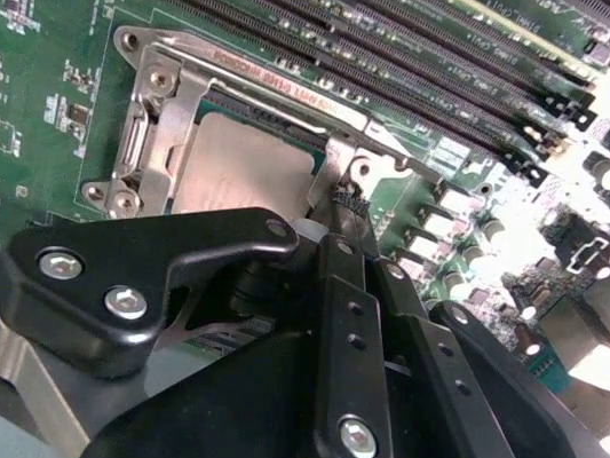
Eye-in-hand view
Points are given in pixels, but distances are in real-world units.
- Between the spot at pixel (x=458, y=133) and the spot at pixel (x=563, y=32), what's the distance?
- 1.6 inches
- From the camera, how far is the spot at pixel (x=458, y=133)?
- That's 5.8 inches.
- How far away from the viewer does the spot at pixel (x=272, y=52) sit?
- I'd estimate 5.4 inches.
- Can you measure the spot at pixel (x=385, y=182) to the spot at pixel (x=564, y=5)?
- Somewhere around 2.9 inches.
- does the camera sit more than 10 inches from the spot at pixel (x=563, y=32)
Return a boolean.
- False
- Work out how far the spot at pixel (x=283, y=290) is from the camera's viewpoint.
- The depth is 4.4 inches.
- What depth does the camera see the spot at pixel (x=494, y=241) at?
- Roughly 6.4 inches from the viewpoint.
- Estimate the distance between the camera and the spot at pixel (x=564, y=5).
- Roughly 5.1 inches from the viewpoint.
